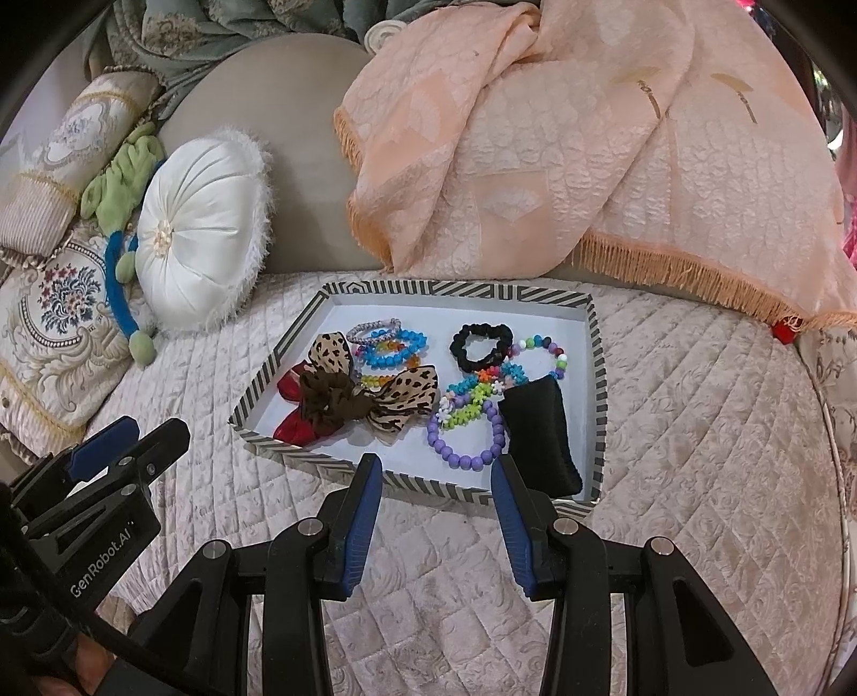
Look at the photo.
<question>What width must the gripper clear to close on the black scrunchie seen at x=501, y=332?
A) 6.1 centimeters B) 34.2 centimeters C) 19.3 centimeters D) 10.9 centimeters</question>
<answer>A) 6.1 centimeters</answer>
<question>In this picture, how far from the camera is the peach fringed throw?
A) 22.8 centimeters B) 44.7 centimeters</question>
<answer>A) 22.8 centimeters</answer>
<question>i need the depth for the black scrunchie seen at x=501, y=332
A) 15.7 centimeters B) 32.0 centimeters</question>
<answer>B) 32.0 centimeters</answer>
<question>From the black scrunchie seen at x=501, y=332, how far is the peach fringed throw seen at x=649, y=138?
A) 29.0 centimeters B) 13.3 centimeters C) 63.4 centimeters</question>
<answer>A) 29.0 centimeters</answer>
